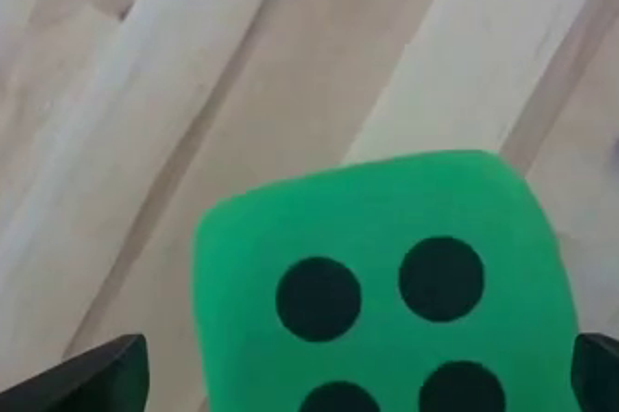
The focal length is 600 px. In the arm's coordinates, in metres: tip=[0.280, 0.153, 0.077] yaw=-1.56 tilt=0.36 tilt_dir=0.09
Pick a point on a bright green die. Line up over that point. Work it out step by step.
Bright green die: at (381, 339)
Spot straight below the gripper: (362, 346)
Gap right in the image ≈ 0.003 m
Gap up in the image ≈ 0.001 m
Image right, in the arm's axes = (cos(yaw), sin(yaw)) = (cos(-1.56), sin(-1.56)) = (0.011, -1.000)
Image up, in the arm's axes = (-sin(yaw), cos(yaw)) = (1.000, 0.011)
Move = gap right × image right + gap up × image up = 0.003 × (0.011, -1.000) + 0.001 × (1.000, 0.011) = (0.001, -0.003) m
Target = tip + move = (0.280, 0.153) + (0.001, -0.003) = (0.281, 0.150) m
Length of the move = √(0.001² + (-0.003)²) = 0.003 m
Lined up before moving (within 0.02 m)? 0.003 < 0.02, so yes
